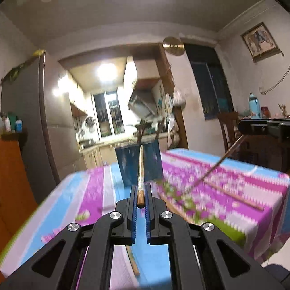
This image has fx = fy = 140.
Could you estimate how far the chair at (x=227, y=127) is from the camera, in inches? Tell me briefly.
In this image, the depth of the chair at (x=227, y=127) is roughly 72 in.
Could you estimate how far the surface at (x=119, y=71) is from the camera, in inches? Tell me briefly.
In this image, the depth of the surface at (x=119, y=71) is roughly 110 in.
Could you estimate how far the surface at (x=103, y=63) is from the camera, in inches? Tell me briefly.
In this image, the depth of the surface at (x=103, y=63) is roughly 88 in.
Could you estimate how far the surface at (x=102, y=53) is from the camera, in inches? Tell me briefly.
In this image, the depth of the surface at (x=102, y=53) is roughly 60 in.
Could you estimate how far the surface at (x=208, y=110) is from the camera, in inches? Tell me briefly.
In this image, the depth of the surface at (x=208, y=110) is roughly 74 in.
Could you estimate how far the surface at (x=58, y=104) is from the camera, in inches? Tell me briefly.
In this image, the depth of the surface at (x=58, y=104) is roughly 40 in.
